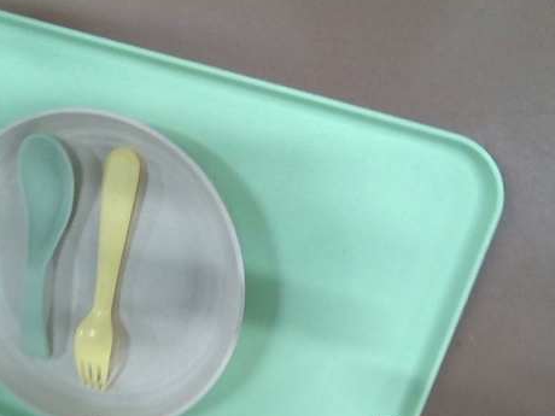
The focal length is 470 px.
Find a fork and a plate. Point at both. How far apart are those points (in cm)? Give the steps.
Fork: pixel (94, 334), depth: about 29.6 cm
Plate: pixel (181, 298), depth: about 29.2 cm
Gap across the image: about 6.1 cm
Depth gap = 29.6 - 29.2 = 0.4 cm
Total distance = sqrt(gap across the image^2 + depth gap^2) = sqrt(6.1^2 + 0.4^2) = 6.1 cm
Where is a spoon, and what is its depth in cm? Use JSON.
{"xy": [46, 180], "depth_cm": 27.6}
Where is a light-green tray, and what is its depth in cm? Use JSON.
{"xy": [366, 211], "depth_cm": 26.3}
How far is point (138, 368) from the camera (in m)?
0.309
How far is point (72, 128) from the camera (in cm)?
26.9
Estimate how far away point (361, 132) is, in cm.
25.6
